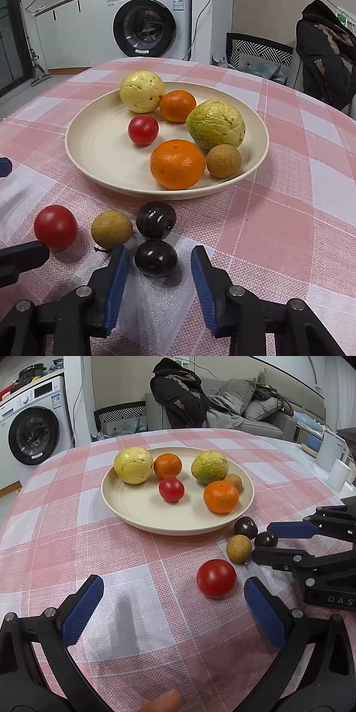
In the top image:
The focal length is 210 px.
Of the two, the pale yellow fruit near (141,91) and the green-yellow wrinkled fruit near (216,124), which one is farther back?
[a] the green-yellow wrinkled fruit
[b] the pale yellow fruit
b
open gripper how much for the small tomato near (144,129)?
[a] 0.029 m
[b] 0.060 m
a
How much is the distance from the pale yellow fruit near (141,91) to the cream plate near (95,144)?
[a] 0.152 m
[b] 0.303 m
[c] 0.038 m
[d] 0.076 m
d
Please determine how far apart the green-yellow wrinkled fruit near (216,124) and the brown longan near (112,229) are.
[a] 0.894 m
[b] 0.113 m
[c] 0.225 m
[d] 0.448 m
b
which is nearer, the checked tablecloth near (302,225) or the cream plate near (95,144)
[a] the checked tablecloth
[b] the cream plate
a
